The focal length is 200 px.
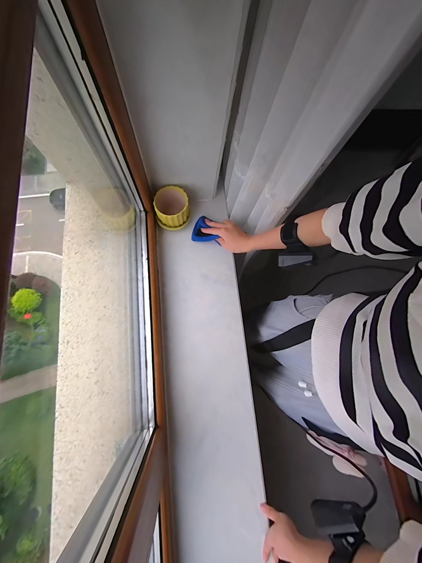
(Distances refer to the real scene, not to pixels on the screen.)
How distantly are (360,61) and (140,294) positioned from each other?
0.500m

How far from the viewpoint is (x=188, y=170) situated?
1.585 feet

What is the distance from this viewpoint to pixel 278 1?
0.733ft

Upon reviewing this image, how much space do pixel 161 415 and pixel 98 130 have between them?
0.531 metres

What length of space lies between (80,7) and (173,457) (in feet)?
2.259

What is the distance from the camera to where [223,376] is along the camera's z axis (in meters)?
0.499

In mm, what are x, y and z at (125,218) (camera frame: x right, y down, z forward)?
(-209, -154, 503)

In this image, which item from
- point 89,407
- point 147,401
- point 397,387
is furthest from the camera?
point 89,407

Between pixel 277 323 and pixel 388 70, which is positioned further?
pixel 277 323

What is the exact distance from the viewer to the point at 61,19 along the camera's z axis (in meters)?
0.198

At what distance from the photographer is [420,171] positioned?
7.72 inches

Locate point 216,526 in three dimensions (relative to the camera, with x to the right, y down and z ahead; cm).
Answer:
(1.2, 53.0, 44.3)

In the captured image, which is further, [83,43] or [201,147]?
[201,147]

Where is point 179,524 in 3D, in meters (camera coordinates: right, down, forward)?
(-0.063, 0.492, 0.415)

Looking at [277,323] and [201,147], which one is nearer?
[201,147]

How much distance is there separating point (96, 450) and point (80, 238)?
525mm

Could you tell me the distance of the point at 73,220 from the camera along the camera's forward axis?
0.585 metres

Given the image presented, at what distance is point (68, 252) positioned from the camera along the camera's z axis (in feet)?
1.852

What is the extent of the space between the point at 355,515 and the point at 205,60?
26.41 inches

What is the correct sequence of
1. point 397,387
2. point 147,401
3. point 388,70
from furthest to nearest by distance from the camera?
point 147,401
point 388,70
point 397,387

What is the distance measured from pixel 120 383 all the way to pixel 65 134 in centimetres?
52.0

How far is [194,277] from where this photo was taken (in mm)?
544

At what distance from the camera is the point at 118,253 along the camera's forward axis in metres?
0.553
